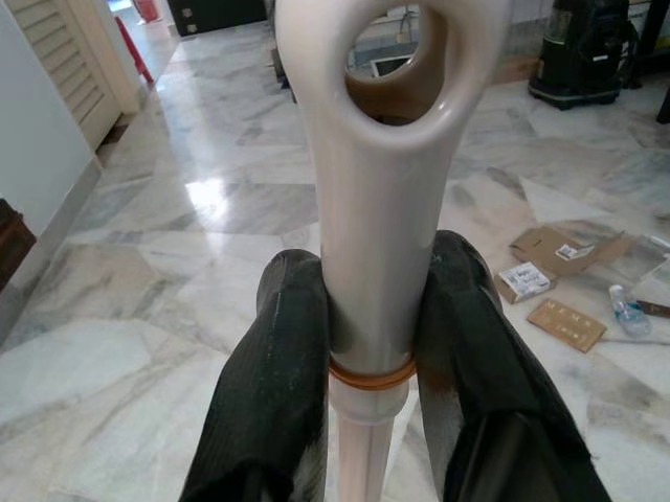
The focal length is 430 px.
How far is point (x=149, y=357) from where the picture was taken? Roughly is fine.
=> Roughly 105 cm.
Report the point-to-point distance between point (x=156, y=299) and point (x=372, y=292). Roughly is fine.
=> roughly 124 cm
How far from the camera would you say point (x=110, y=367) is? Roughly is fine.
=> 104 cm or so.
Measure point (x=400, y=385) to point (x=600, y=294), straight line. Roughly is fine.
=> Roughly 109 cm.
Is point (x=600, y=294) or point (x=156, y=299) the nearer one?
=> Point (x=600, y=294), I think.
How far into the scene is point (x=207, y=304), counting from the camera? Roughly is fine.
=> 115 cm from the camera.
